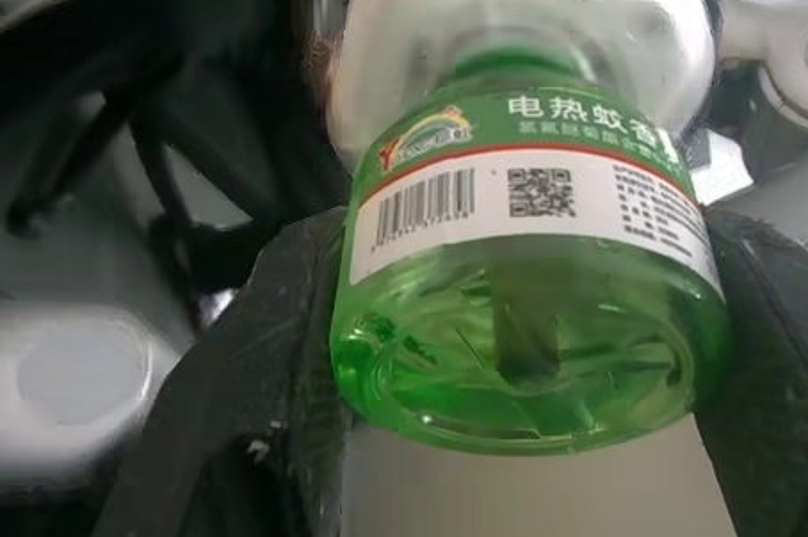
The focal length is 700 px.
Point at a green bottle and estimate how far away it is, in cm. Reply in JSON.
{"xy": [465, 349], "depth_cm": 7.0}
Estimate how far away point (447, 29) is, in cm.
9.2
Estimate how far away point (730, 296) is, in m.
0.072
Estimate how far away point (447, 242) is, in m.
0.063
